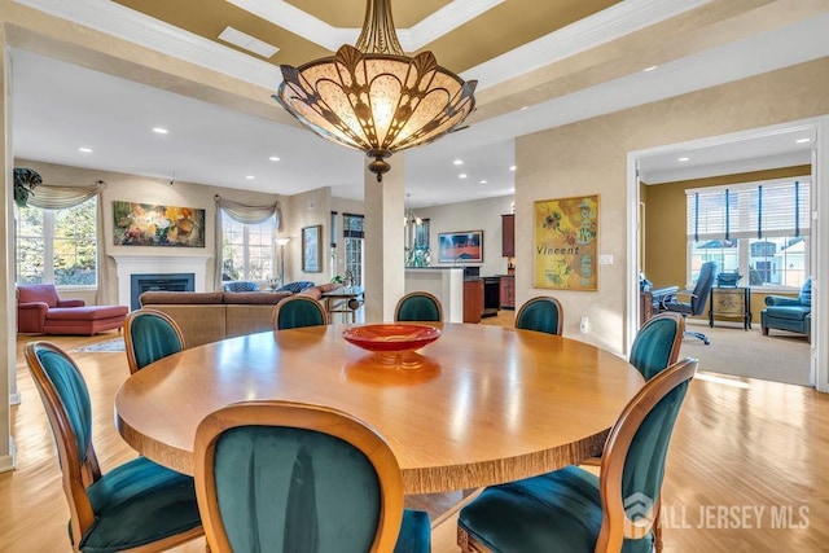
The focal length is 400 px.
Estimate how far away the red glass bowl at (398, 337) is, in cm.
154.5
